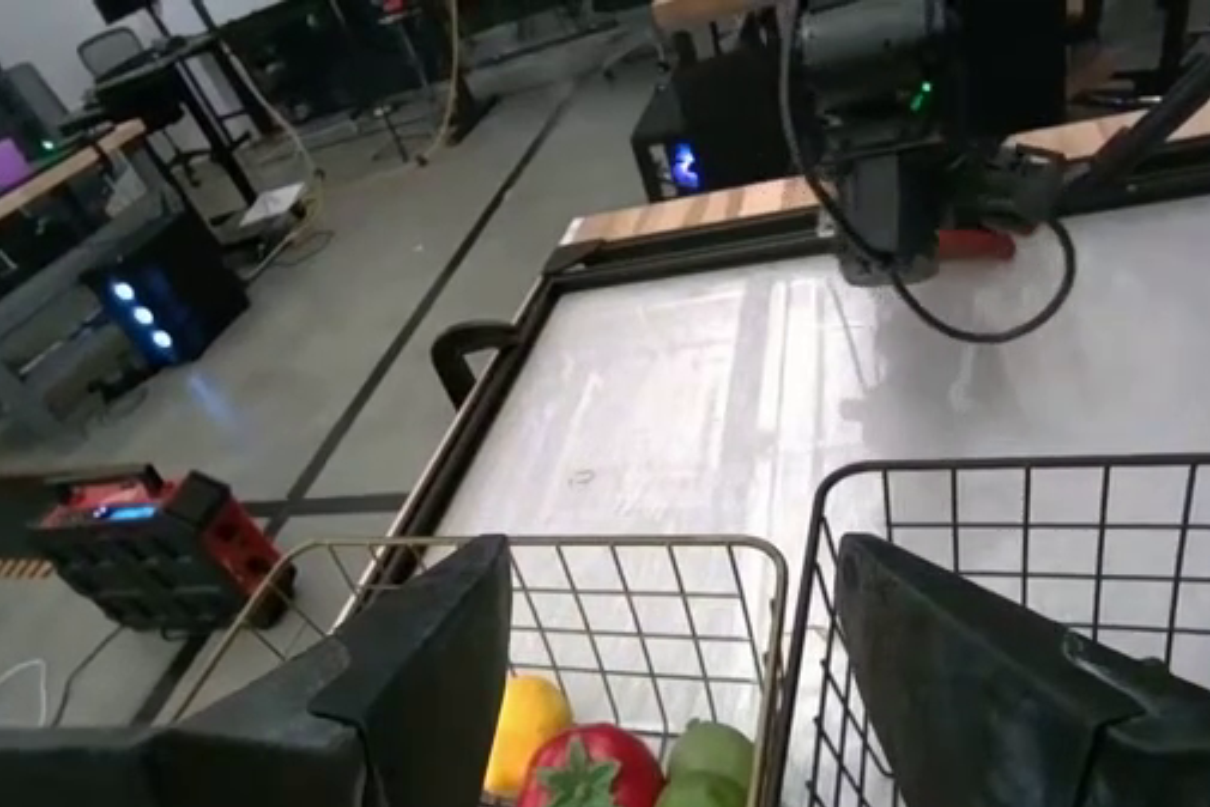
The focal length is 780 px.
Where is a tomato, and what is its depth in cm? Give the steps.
Location: (597, 777)
Opposite edges: (523, 792), (660, 792)
Apparent span = 660 - 523 = 137 px
Physical span ~ 6.0 cm
Depth = focal length * physical span / apparent span = 780 * 6.0 / 137 = 34.2 cm
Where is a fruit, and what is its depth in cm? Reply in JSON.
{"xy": [533, 710], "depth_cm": 39.8}
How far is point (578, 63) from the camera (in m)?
4.980
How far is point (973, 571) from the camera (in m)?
0.435
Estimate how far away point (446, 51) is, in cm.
474.3
